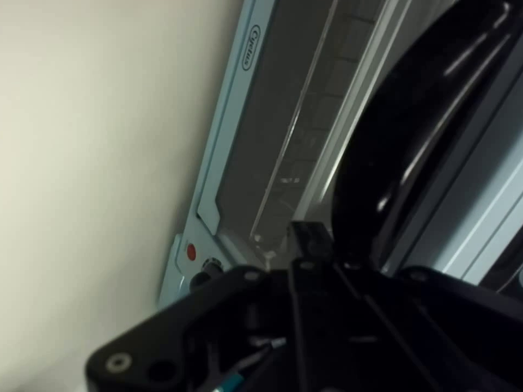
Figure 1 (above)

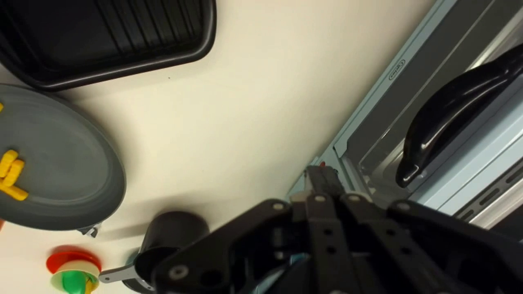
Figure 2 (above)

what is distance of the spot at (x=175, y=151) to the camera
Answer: 453 millimeters.
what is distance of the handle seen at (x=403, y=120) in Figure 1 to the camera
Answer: 132 millimeters.
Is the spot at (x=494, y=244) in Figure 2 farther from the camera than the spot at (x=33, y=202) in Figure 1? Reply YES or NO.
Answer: NO.
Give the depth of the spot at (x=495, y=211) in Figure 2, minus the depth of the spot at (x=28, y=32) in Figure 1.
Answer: 70 millimeters.
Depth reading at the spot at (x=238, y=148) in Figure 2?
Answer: 456 millimeters.
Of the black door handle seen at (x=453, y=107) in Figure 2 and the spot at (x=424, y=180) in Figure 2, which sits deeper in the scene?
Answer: The spot at (x=424, y=180) in Figure 2.
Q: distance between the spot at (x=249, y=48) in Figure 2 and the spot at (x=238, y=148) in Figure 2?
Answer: 153 millimeters.
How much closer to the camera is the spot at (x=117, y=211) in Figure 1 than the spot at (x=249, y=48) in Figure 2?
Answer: 66 millimeters.
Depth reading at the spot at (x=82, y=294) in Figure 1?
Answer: 333 millimeters.
